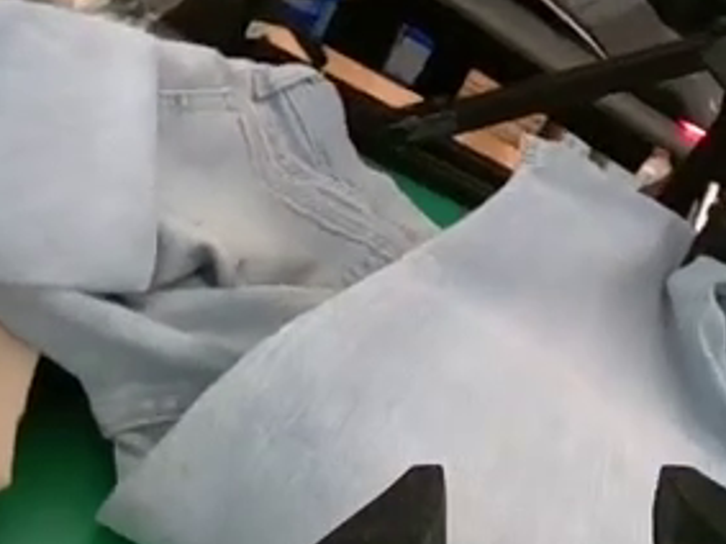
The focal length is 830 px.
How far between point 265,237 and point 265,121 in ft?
0.41

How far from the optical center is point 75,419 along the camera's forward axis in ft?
1.06

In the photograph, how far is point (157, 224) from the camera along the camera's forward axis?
0.32 meters

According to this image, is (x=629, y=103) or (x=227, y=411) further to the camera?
(x=629, y=103)

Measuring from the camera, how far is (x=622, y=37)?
99.4 cm

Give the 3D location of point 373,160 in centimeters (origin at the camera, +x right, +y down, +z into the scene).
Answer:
(1.0, -8.1, 62.5)

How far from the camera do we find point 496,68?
888 millimetres

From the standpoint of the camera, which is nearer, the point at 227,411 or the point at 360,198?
the point at 227,411

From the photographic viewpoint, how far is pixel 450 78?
3.018 feet

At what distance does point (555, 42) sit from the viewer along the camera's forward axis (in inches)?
35.75

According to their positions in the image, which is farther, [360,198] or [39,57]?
[360,198]

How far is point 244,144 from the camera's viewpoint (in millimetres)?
487

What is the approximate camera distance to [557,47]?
2.937 ft

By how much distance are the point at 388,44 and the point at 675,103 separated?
1.035 feet

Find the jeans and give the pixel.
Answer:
(470, 373)

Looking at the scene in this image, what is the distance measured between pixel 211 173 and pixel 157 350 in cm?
16.5

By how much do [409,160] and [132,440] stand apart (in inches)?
15.06

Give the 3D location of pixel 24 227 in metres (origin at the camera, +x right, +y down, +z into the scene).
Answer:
(-0.102, -0.013, 0.266)
